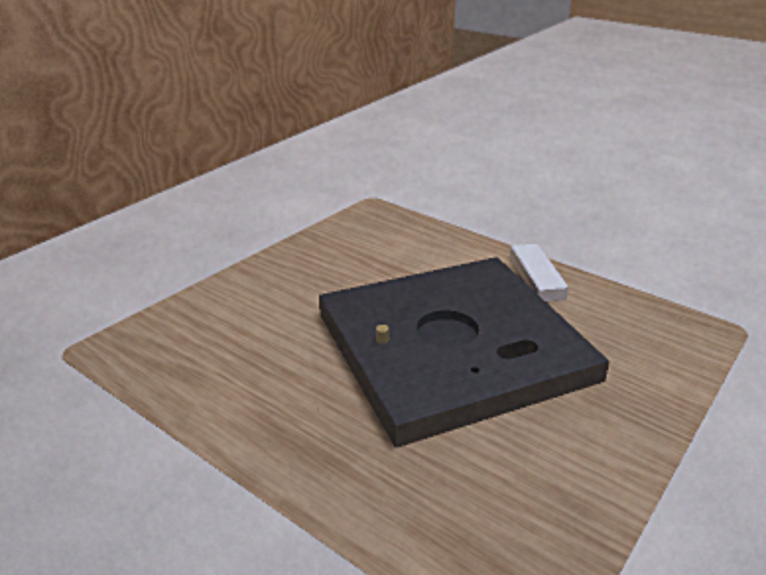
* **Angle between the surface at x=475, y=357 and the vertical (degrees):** 90
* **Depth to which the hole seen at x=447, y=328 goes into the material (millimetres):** 6
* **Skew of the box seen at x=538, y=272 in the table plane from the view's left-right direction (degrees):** 81
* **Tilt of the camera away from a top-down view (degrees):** 58
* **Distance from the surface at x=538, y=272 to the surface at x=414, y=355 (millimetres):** 110
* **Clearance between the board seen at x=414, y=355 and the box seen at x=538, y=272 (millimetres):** 7
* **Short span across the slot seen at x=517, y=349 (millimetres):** 11
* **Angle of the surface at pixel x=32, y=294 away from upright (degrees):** 90
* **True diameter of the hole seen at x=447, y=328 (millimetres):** 32
